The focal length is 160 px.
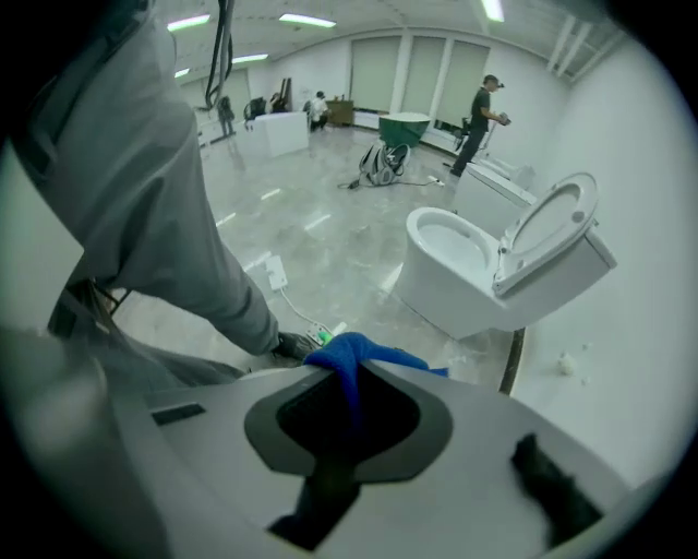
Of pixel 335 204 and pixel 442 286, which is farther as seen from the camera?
pixel 335 204

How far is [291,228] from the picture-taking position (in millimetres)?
1100

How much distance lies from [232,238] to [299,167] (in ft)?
4.206

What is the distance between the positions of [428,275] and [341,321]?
44.1cm

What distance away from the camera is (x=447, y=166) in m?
2.296

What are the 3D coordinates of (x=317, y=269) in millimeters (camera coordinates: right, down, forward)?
(-198, -64, 931)

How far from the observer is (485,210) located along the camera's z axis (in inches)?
39.95

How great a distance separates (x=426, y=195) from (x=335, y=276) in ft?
4.567

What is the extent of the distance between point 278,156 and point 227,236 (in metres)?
1.731

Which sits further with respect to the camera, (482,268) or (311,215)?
(311,215)

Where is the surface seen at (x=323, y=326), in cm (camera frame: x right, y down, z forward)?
(-13.6, 22.0, 75.2)

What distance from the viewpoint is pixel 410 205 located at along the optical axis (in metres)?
1.384

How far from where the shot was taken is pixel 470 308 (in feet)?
1.788

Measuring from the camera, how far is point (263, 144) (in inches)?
71.78

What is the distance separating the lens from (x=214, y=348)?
64.1cm

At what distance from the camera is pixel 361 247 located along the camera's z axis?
41.25 inches

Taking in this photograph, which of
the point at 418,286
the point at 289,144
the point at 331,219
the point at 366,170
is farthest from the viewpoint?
the point at 289,144
